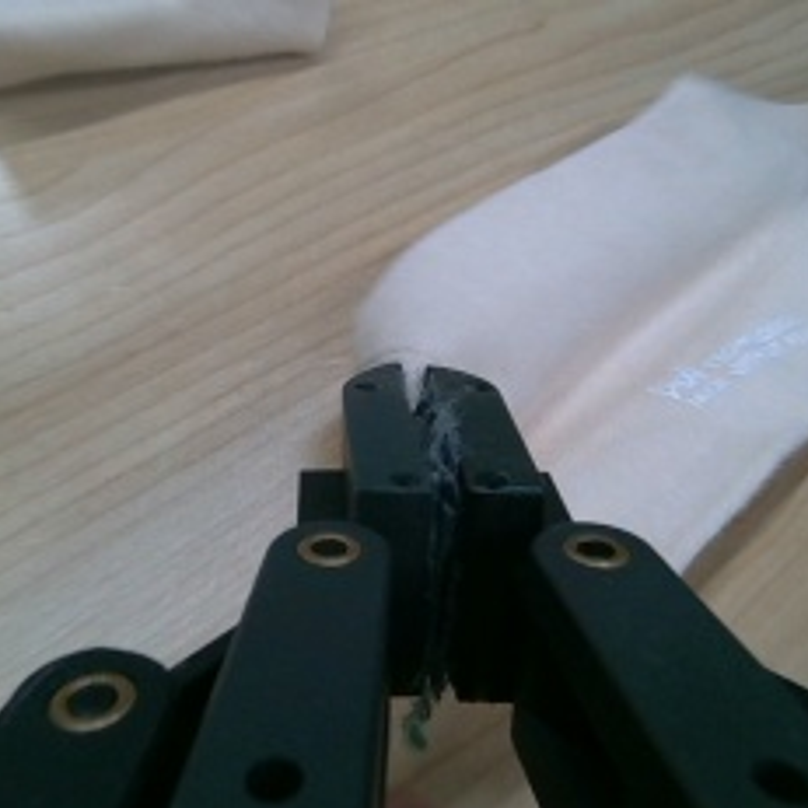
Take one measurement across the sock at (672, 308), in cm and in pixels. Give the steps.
True size ≈ 7.9 cm
Endpoints: (566, 161), (781, 458)
Apparent size = sqrt((781 - 566)^2 + (458 - 161)^2) = 367 px
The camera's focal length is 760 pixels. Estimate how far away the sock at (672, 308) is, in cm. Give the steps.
Depth = focal length * true size / apparent size = 760 * 7.9 / 367 = 16.4 cm
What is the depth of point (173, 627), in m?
0.115
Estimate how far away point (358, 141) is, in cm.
18.7
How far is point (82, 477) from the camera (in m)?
0.126
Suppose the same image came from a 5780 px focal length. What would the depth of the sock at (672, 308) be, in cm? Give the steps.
Depth = focal length * true size / apparent size = 5780 * 7.9 / 367 = 124.4 cm
